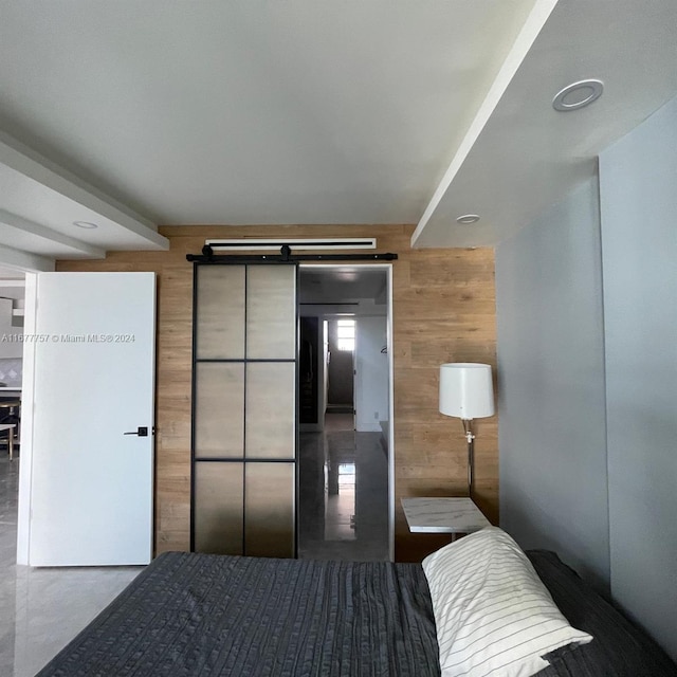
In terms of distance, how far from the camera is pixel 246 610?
56.2 inches

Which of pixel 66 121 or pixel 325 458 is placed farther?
pixel 325 458

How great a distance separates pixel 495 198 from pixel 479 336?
47.1 inches

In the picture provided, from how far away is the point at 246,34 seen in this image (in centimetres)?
111

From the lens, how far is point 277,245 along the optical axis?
9.51ft

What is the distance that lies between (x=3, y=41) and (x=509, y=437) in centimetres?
307

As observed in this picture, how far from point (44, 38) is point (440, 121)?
54.8 inches

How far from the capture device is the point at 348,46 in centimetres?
116

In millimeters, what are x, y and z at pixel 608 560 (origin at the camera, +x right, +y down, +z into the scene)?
(1112, 912, 1521)

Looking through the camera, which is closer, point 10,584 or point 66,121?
point 66,121

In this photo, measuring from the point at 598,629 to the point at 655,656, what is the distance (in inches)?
5.3

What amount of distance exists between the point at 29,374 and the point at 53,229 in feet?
3.95

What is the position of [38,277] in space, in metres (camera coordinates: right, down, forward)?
(-2.30, -0.47, 2.83)

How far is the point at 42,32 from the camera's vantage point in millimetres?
1099

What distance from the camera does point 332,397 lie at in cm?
1052

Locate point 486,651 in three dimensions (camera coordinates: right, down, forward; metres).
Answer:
(0.41, 0.86, 1.02)

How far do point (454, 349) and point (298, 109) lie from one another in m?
1.95

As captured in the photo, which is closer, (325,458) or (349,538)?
(349,538)

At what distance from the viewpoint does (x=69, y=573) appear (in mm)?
2729

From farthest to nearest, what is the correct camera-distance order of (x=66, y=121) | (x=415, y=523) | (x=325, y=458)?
1. (x=325, y=458)
2. (x=415, y=523)
3. (x=66, y=121)

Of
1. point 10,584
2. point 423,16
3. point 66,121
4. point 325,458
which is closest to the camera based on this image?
point 423,16

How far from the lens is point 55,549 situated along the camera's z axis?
9.11 feet

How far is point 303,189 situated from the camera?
227 centimetres
